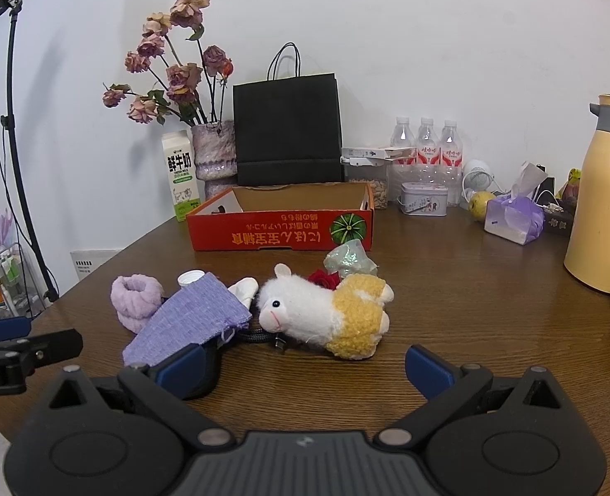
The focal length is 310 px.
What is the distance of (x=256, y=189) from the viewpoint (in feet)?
2.366

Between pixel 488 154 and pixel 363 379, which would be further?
pixel 488 154

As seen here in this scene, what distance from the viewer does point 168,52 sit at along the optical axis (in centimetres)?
73.9

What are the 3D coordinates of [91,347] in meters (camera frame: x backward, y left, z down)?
(-0.303, 0.269, 0.118)

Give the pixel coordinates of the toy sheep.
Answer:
(326, 310)

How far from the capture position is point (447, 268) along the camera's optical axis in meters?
0.430

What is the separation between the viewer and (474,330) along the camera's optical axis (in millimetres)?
293

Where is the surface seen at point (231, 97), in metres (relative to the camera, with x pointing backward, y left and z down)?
(-0.773, 0.203, -0.426)

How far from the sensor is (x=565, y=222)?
1.707 ft

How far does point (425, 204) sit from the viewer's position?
657 millimetres

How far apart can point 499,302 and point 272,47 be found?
2.577ft

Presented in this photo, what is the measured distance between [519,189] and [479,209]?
0.108 meters

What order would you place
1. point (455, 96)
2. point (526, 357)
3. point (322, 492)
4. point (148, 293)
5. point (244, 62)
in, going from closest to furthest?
point (322, 492), point (526, 357), point (148, 293), point (455, 96), point (244, 62)

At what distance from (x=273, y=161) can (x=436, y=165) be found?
1.311ft

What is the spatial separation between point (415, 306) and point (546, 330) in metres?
0.174

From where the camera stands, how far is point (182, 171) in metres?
0.722

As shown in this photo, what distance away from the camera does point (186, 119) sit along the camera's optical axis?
699mm

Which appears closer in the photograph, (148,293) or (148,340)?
(148,340)
